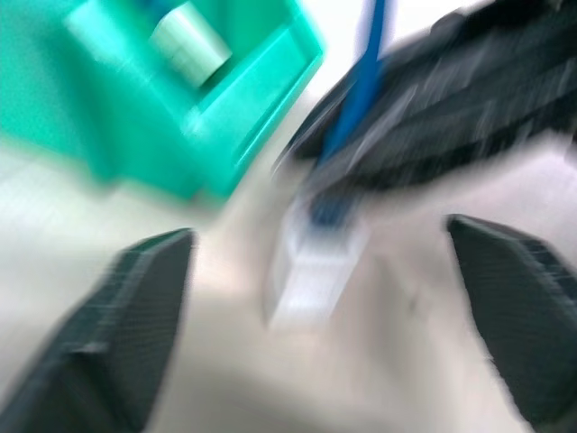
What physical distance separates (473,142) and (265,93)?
0.101 metres

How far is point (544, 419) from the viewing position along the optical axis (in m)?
0.064

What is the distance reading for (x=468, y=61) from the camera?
7.6cm

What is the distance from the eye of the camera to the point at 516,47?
0.241ft

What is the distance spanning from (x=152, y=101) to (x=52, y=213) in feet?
0.187

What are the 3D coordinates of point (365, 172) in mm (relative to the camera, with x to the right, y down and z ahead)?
(17, -10, 78)

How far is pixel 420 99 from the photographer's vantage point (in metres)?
0.075

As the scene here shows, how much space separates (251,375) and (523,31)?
0.104 metres

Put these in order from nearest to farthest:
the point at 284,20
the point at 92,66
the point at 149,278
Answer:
the point at 149,278
the point at 92,66
the point at 284,20

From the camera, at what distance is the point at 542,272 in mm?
66

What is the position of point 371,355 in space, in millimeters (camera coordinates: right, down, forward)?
(25, 41, 107)

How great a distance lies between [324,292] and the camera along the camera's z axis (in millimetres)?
105

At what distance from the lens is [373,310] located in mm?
116

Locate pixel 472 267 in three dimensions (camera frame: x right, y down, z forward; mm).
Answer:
(46, 12, 88)

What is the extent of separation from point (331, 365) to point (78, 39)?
0.364 feet

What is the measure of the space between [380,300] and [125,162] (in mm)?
100

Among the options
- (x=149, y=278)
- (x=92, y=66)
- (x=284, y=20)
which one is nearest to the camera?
(x=149, y=278)

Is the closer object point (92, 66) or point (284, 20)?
point (92, 66)

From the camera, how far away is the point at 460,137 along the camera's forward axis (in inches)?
2.84

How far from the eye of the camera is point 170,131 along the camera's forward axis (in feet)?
0.342

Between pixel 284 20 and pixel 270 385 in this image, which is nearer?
pixel 270 385
